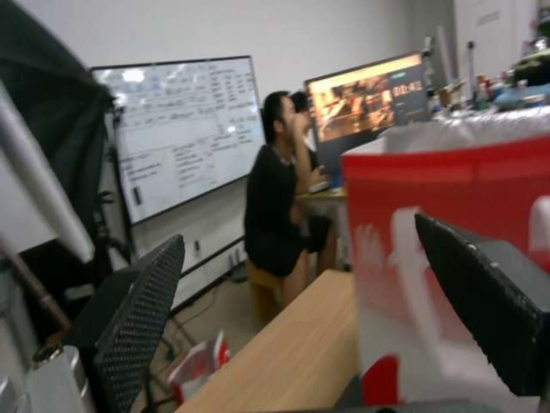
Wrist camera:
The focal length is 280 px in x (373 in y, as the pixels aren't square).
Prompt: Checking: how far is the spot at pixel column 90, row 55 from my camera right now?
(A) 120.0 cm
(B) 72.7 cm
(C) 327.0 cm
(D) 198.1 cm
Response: D

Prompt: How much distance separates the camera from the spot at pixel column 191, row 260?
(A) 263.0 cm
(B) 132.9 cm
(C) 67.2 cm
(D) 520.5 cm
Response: A

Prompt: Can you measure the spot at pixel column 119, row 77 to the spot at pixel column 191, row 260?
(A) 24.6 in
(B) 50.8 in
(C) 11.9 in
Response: B

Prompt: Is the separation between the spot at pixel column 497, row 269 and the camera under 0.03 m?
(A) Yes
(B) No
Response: B

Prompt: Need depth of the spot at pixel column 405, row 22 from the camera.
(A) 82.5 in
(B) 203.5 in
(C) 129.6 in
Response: B

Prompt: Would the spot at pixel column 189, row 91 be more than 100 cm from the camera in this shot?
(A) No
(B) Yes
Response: B

